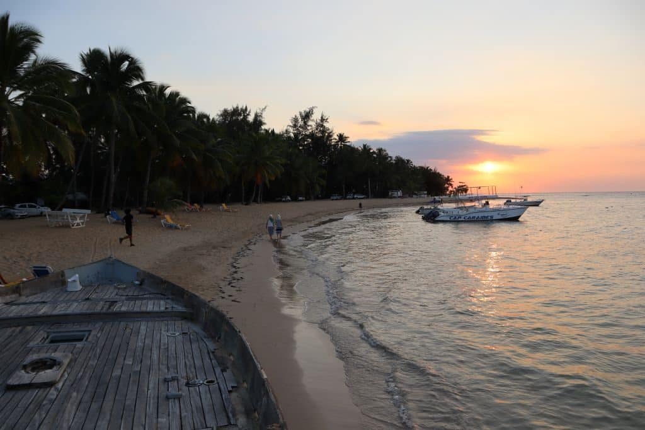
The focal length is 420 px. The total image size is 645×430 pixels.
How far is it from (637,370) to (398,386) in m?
4.65

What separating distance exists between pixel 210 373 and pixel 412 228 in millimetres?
34930

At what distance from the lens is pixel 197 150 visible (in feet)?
124

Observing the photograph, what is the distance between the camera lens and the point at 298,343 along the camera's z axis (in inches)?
348

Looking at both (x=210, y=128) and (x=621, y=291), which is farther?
(x=210, y=128)

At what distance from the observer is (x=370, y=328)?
32.8 ft

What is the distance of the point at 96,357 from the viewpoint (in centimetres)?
532

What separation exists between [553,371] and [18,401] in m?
8.16

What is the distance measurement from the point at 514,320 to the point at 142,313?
29.0 feet

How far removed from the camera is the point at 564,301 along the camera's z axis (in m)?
12.6

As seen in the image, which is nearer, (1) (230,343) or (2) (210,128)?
(1) (230,343)

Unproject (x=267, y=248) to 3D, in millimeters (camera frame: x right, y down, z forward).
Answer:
(-3042, 1842, 23219)

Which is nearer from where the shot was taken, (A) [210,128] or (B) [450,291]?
(B) [450,291]

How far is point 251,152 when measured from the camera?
50188mm

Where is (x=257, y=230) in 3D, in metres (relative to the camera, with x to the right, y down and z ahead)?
(-4.98, 1.16, 32.16)

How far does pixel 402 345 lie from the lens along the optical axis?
352 inches

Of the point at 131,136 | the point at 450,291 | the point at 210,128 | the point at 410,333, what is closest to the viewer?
the point at 410,333

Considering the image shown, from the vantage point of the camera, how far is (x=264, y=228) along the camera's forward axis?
1314 inches

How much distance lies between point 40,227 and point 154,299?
1843 cm

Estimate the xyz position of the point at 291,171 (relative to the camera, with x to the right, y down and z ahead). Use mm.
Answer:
(-4797, -6825, 66062)

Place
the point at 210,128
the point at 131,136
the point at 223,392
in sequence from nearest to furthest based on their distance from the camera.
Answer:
the point at 223,392
the point at 131,136
the point at 210,128

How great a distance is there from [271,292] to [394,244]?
579 inches

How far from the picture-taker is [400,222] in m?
45.1
